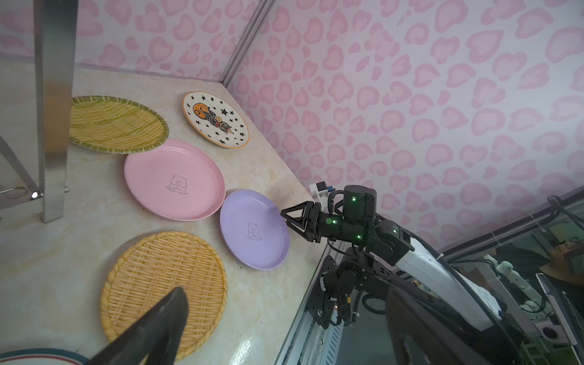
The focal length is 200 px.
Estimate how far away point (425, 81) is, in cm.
60.6
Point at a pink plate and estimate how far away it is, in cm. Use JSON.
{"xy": [175, 181], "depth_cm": 44.4}
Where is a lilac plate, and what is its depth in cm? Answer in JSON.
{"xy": [254, 228], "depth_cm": 51.9}
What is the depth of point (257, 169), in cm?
67.1
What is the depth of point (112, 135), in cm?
39.3
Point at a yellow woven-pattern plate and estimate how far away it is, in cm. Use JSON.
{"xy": [171, 260], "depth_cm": 34.8}
